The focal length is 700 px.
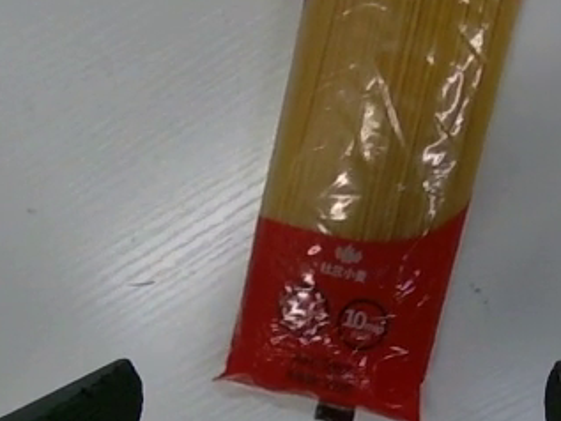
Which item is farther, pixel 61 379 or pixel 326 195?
pixel 61 379

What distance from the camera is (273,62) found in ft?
1.001

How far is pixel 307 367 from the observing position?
0.922 ft

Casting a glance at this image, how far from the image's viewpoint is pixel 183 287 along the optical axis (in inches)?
12.40

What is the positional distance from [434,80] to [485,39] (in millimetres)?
25

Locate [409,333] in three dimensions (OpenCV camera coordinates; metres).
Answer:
(0.053, 0.050, 0.278)

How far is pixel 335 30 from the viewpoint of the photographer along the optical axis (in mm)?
276

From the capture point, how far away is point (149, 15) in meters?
0.311

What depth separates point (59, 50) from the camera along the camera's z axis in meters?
0.317

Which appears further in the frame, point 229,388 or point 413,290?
point 229,388

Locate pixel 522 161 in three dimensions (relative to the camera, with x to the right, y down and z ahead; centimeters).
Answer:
(10.4, -2.1, 29.3)

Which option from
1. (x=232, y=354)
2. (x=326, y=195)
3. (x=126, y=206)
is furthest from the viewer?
(x=126, y=206)

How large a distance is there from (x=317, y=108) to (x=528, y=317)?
0.423ft

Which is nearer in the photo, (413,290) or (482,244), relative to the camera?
(413,290)

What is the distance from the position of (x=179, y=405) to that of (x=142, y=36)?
0.162 metres

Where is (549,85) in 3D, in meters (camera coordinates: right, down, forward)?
(0.114, -0.053, 0.290)

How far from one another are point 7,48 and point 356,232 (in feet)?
0.557

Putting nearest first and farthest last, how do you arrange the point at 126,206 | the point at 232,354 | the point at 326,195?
the point at 326,195
the point at 232,354
the point at 126,206

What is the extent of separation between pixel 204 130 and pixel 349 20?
79 mm

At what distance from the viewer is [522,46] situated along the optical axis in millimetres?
292

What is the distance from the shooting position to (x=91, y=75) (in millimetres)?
316

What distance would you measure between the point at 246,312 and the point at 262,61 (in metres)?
0.106

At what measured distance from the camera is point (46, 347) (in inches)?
12.77
